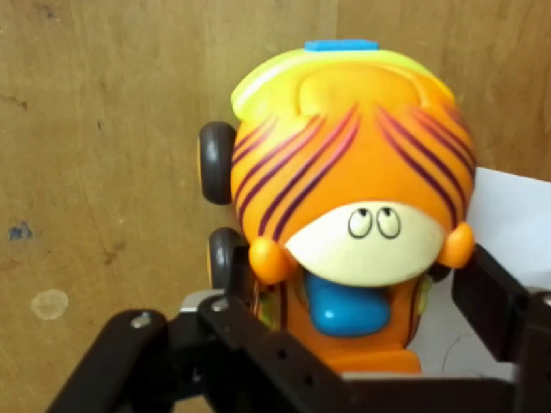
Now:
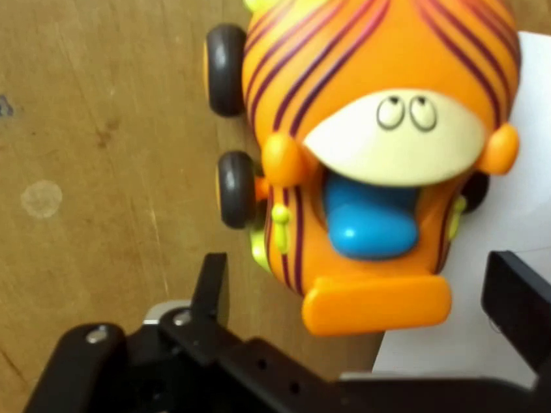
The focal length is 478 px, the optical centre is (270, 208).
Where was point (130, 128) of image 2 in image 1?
[134, 249]
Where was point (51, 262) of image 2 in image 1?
[52, 356]
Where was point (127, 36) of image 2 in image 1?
[138, 179]
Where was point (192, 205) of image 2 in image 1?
hidden
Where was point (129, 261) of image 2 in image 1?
hidden
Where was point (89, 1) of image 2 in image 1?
[108, 152]
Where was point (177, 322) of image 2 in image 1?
on the gripper
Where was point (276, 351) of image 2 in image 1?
on the gripper
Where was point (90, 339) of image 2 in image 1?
on the gripper
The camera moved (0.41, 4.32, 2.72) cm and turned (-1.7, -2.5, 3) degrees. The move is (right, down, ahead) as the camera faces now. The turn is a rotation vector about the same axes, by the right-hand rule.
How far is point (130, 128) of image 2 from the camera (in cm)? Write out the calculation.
Same point in image 1: (134, 249)
Lens distortion: small
Without the rotation = (134, 249) rotated by (1.7, 2.5, -3) degrees = (158, 241)
Disparity in y = 241 - 128 = 113 px
Pixels from centre = 241 - 208 = 33 px
Depth = (focal length * move down - pixels from centre * move ahead) / disparity = (478 * 4.32 - 33 * 2.72) / 113 = (2064.96 - 89.76) / 113 = 1975.2 / 113 = 17.5 cm
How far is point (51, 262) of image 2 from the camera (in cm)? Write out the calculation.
Same point in image 1: (52, 356)
Lens distortion: small
Without the rotation = (52, 356) rotated by (1.7, 2.5, -3) degrees = (86, 348)
Disparity in y = 348 - 262 = 86 px
Pixels from centre = 348 - 208 = 140 px
Depth = (focal length * move down - pixels from centre * move ahead) / disparity = (478 * 4.32 - 140 * 2.72) / 86 = (2064.96 - 380.8) / 86 = 1684.16 / 86 = 19.6 cm
